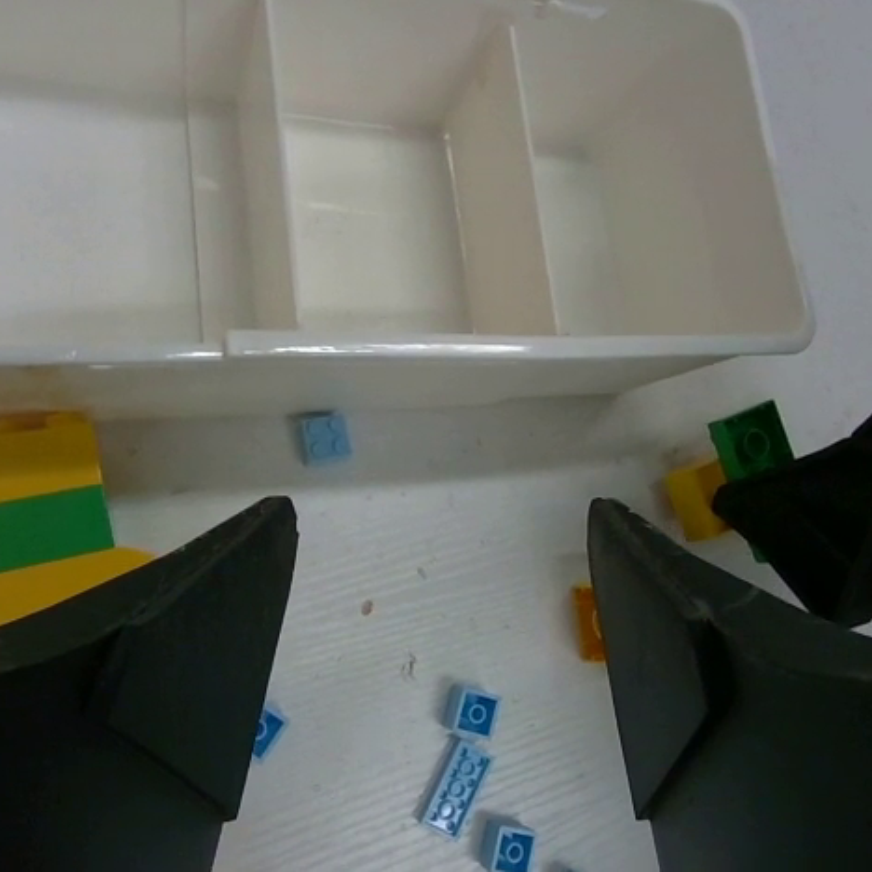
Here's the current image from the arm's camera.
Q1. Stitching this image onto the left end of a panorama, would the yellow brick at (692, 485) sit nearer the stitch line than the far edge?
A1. Yes

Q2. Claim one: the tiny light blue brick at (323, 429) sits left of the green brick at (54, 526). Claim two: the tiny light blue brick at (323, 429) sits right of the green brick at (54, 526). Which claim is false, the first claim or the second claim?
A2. The first claim

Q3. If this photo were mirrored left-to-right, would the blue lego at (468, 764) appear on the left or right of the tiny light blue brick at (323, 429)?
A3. Left

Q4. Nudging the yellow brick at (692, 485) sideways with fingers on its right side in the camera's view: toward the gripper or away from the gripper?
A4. Toward the gripper

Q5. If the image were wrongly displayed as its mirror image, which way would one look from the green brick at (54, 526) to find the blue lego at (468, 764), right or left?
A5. Left

